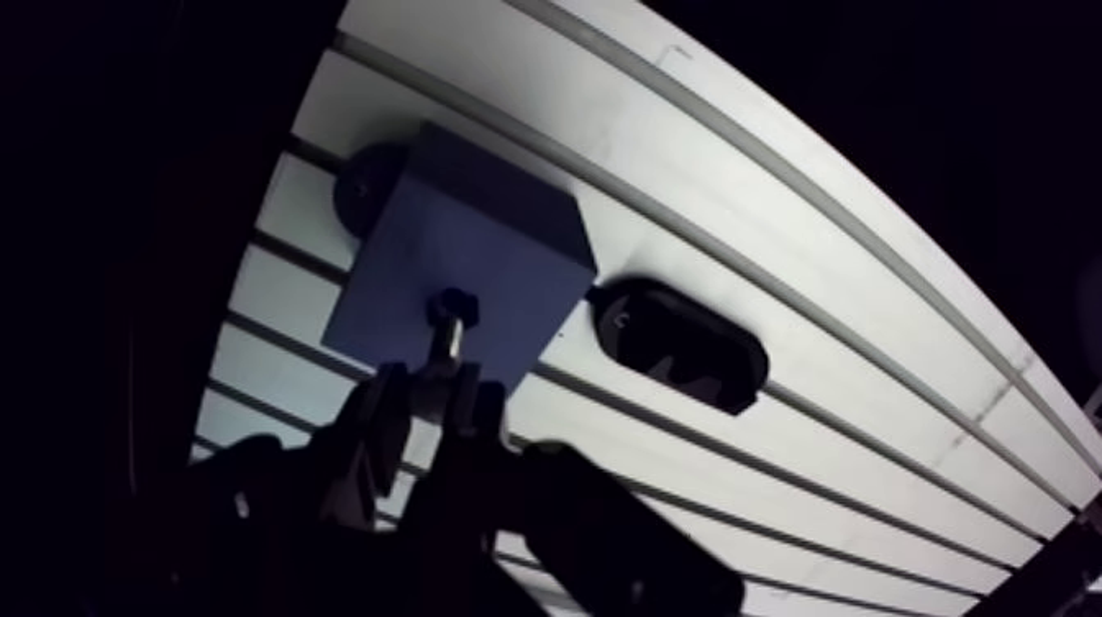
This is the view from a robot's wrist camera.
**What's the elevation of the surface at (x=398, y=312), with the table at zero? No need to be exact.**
0.07 m

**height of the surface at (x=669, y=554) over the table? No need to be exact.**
0.20 m

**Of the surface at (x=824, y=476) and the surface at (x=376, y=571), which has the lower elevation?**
the surface at (x=824, y=476)

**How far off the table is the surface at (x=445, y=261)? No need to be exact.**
0.07 m

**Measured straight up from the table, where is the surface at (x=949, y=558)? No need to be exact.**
0.00 m

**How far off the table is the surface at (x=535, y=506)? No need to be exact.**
0.17 m

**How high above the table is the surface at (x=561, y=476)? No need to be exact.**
0.17 m

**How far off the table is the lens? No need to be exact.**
0.26 m

